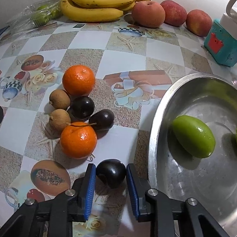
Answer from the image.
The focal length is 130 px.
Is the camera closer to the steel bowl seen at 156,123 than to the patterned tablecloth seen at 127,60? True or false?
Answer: True.
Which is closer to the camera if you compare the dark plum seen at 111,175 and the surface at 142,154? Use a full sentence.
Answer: Looking at the dark plum seen at 111,175 and the surface at 142,154, what sits nearer the lens is the dark plum seen at 111,175.
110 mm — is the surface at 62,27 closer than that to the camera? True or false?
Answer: False.
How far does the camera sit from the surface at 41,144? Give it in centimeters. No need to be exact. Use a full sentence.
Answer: The camera sees the surface at 41,144 at a depth of 14 cm.
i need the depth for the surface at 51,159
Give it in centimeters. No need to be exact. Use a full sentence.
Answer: Relative to the camera, the surface at 51,159 sits at a depth of 13 cm.
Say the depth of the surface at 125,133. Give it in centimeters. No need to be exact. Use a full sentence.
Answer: The surface at 125,133 lies at roughly 15 cm from the camera.
